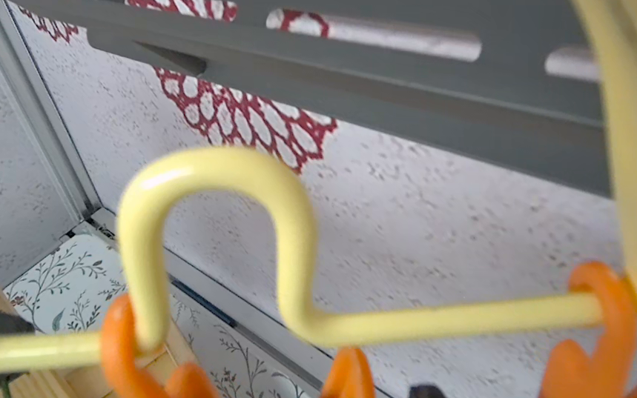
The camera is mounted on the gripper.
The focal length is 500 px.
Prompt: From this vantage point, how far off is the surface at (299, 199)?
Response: Roughly 0.072 m

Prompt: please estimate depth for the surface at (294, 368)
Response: Roughly 0.478 m

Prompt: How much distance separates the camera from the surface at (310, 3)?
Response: Roughly 0.155 m

